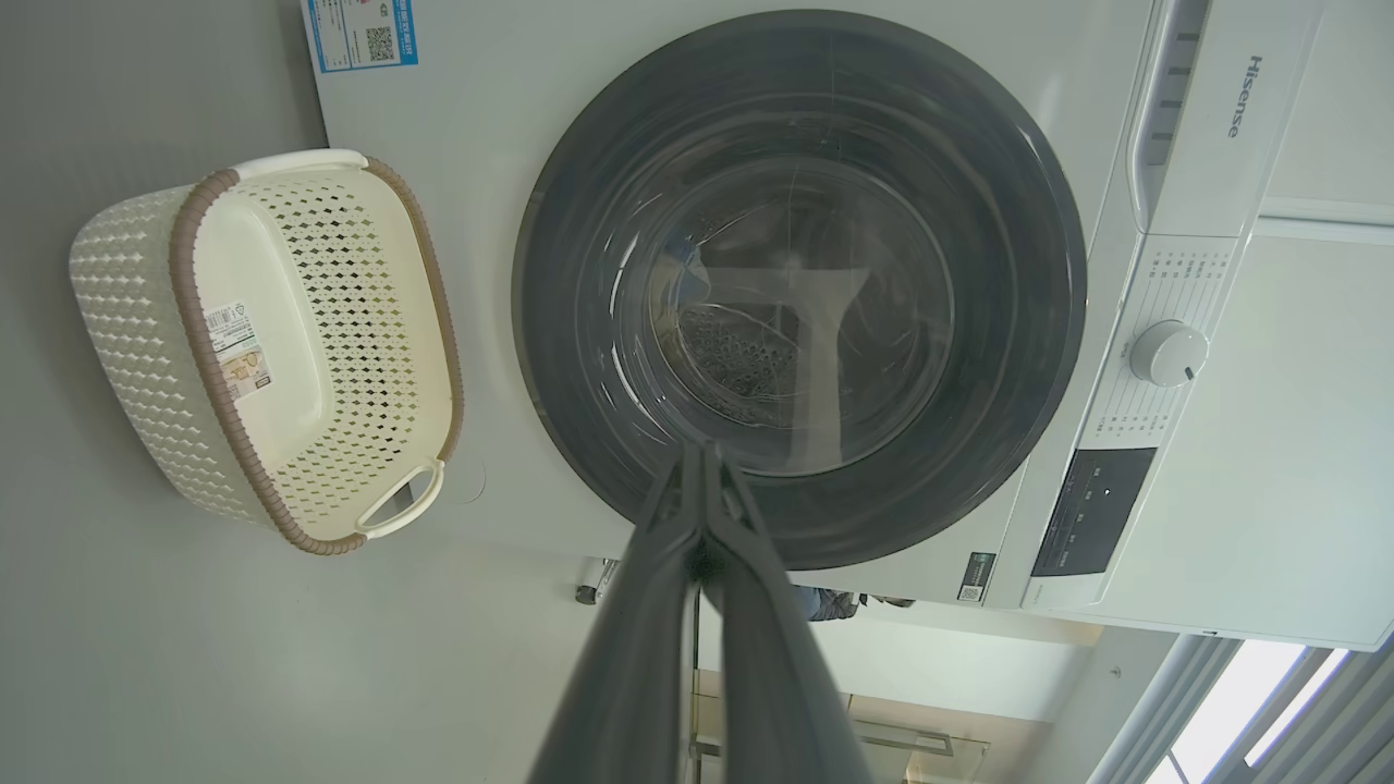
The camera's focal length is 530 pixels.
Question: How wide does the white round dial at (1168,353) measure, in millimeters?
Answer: Around 51 mm.

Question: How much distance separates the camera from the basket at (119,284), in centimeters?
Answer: Around 28.2 cm.

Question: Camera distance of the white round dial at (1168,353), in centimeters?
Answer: Around 39.2 cm.

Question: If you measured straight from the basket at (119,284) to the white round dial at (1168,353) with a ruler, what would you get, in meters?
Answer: Around 0.688 m.

